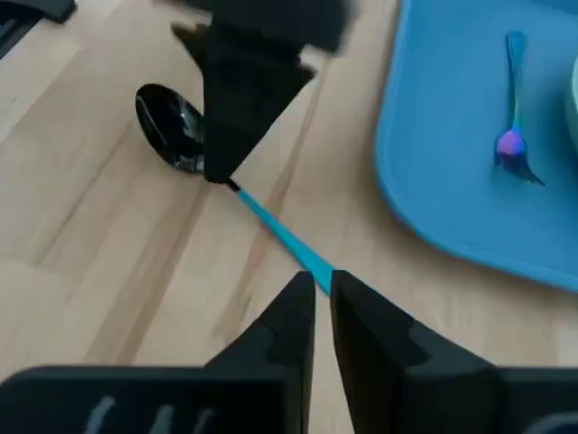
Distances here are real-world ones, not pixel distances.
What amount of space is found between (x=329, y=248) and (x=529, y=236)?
139mm

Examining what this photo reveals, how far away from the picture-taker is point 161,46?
299 mm

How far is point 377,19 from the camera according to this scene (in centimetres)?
35.2

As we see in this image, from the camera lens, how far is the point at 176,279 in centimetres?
21.6

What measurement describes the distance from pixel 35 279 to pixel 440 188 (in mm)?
254

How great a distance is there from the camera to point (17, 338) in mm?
190

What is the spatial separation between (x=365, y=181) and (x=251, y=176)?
77 mm

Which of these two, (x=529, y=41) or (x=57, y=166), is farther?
(x=529, y=41)

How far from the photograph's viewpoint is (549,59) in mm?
359

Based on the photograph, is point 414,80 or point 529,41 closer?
point 414,80

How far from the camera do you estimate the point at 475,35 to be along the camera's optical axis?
1.182 feet

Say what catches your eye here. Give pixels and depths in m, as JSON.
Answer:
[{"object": "large bright blue plastic tray", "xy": [461, 181], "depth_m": 0.277}]

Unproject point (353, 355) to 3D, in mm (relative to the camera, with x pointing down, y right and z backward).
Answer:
(29, 13, -81)

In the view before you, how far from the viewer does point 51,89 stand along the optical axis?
0.265 meters

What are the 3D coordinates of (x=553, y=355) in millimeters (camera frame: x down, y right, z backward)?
(80, 153, -227)

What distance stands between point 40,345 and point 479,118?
33.1 centimetres

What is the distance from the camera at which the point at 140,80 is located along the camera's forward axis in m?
0.280

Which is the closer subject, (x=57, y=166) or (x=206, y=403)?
(x=206, y=403)
